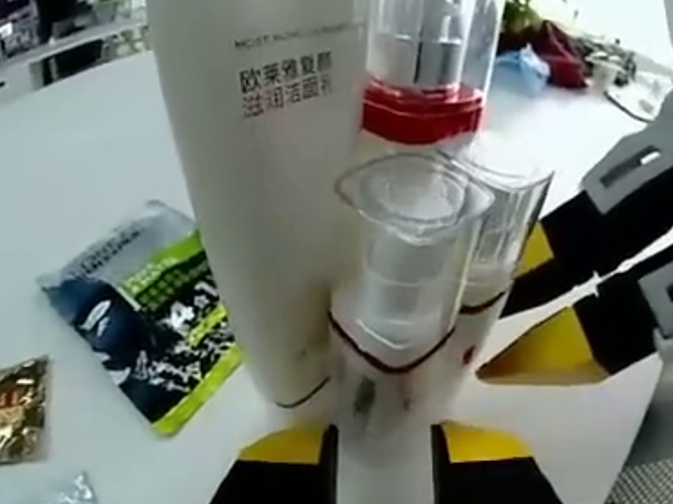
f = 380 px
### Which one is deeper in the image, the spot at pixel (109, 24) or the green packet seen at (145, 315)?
spot at pixel (109, 24)

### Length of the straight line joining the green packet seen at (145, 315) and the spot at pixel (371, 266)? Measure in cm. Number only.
16.7

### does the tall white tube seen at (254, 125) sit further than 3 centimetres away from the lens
yes

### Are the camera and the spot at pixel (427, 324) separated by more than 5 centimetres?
yes

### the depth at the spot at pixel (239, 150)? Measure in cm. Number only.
6.8

